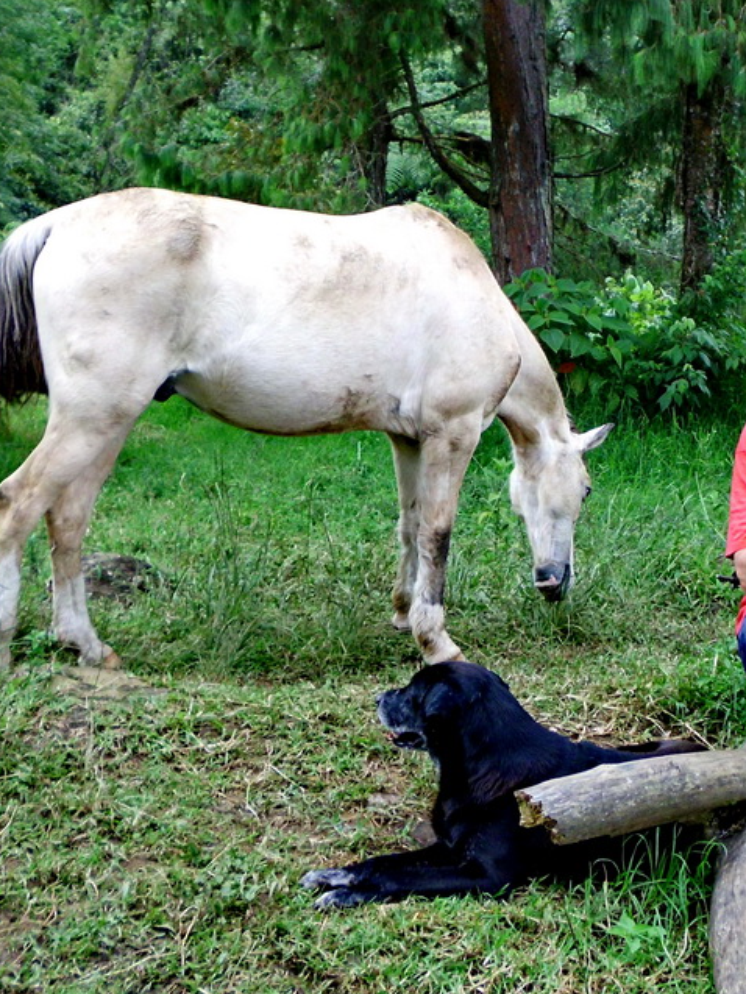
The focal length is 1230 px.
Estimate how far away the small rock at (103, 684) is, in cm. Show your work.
Edge pixels: (53, 685), (166, 690)
Real span ≈ 38.6 cm
Apparent span = √((166 - 53)² + (690 - 685)²) = 113 px
Depth = focal length · real span / apparent span = 1230 · 38.6 / 113 = 420.2 cm
